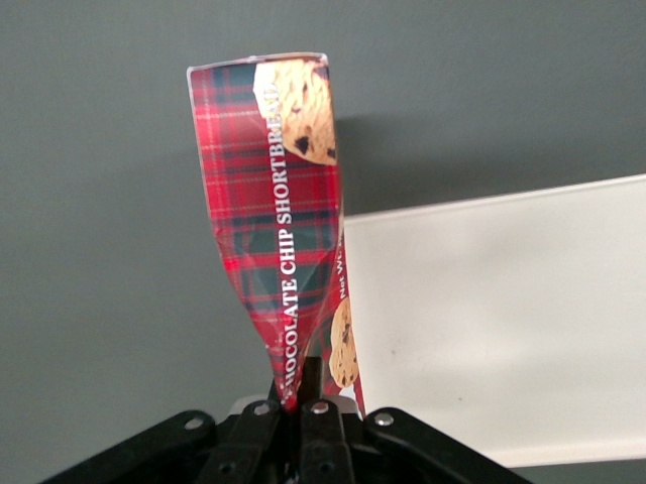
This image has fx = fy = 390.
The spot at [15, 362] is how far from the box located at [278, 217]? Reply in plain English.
Close to 404 millimeters.
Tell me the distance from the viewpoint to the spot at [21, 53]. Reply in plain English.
280 millimeters, roughly.
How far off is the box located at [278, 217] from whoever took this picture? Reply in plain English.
About 119 millimeters.
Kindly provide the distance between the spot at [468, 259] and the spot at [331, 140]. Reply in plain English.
Close to 237 millimeters.
